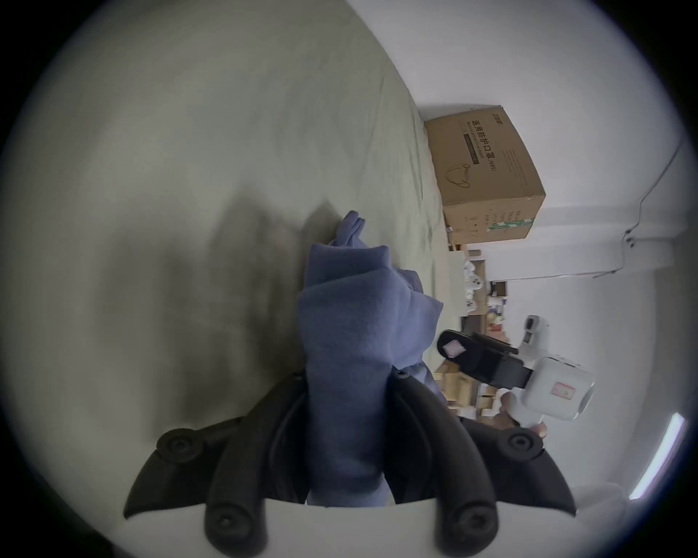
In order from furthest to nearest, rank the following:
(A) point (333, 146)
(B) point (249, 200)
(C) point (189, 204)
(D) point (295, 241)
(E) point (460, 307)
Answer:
(E) point (460, 307), (A) point (333, 146), (D) point (295, 241), (B) point (249, 200), (C) point (189, 204)

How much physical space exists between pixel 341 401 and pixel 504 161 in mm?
1094

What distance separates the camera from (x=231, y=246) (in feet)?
0.277

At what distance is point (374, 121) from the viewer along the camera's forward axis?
0.777 ft

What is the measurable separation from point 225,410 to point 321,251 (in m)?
0.094

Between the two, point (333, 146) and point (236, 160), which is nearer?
point (236, 160)

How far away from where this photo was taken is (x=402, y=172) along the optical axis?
31.5cm

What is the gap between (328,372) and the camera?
0.080 m

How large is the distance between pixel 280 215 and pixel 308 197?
1.11 inches

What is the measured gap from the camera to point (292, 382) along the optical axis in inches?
3.29

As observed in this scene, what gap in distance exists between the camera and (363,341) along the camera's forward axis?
83 mm

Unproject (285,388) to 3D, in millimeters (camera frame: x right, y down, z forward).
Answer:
(-28, 47, 79)

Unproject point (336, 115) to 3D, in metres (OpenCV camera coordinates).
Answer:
(-0.012, -0.159, 0.159)

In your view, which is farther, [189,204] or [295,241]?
[295,241]

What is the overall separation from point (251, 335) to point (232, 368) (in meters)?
0.019

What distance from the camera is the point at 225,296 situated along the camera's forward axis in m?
0.082

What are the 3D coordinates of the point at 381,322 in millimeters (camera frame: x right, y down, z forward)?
(14, 18, 86)

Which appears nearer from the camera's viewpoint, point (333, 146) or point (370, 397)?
point (370, 397)

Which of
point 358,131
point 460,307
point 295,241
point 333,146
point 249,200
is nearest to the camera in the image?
point 249,200

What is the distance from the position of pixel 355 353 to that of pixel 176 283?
78 millimetres

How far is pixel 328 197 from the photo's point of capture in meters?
0.145

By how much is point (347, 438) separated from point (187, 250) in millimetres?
101

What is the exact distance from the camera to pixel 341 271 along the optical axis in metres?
0.104
